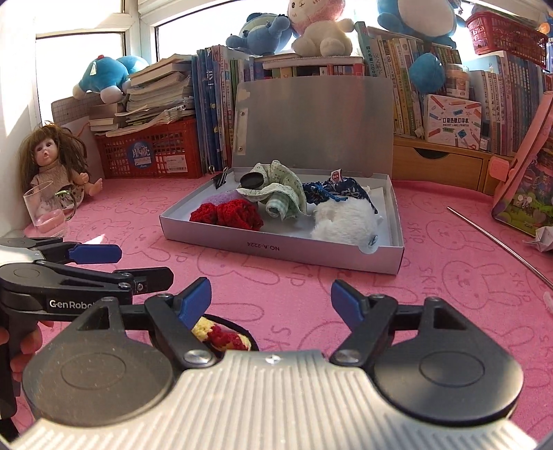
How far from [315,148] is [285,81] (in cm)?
15.2

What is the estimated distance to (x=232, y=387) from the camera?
4.5 centimetres

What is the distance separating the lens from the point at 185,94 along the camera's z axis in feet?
1.602

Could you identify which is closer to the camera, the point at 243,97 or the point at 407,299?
the point at 407,299

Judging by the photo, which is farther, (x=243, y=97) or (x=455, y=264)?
(x=243, y=97)

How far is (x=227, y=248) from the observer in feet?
0.976

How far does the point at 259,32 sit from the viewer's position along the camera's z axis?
44.9 centimetres

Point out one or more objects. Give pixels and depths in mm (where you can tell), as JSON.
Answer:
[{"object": "white plush", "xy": [342, 220], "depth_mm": 267}, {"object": "glass", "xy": [47, 213]}, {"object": "doll", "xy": [55, 166], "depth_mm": 438}, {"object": "red crate", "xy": [152, 154], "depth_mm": 588}, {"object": "blue patterned pouch", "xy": [339, 190], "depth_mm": 300}, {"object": "silver box", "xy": [277, 248], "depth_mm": 272}]

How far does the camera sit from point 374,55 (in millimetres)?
410

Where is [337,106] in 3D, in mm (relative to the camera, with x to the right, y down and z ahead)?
(116, -211, 433)

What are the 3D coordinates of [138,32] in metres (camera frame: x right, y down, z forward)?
(-0.496, -0.686, 0.653)

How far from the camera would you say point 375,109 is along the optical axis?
406mm

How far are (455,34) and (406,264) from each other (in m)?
0.555

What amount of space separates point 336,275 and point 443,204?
277 millimetres

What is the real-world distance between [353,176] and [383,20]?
13.59 inches

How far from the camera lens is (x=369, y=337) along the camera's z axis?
0.065m

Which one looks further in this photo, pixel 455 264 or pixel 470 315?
pixel 455 264

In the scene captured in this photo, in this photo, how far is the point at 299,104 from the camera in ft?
1.503
